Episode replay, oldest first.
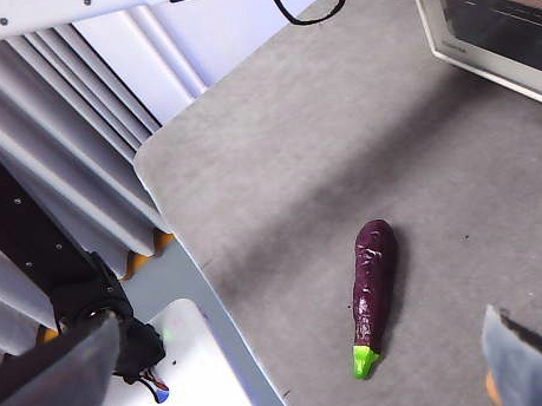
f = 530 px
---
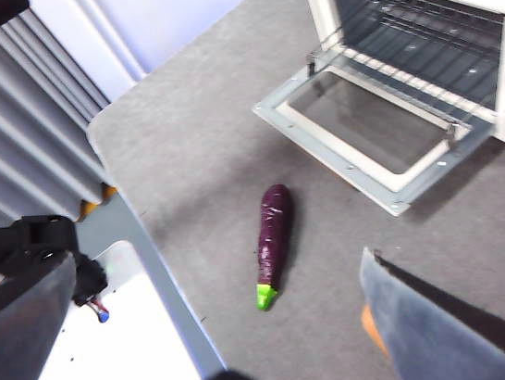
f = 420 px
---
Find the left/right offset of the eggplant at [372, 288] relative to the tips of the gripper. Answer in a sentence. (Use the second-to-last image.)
With respect to the gripper tips, the lateral displacement of the eggplant at [372, 288] is 6.4 centimetres right.

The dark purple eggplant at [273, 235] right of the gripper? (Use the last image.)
yes

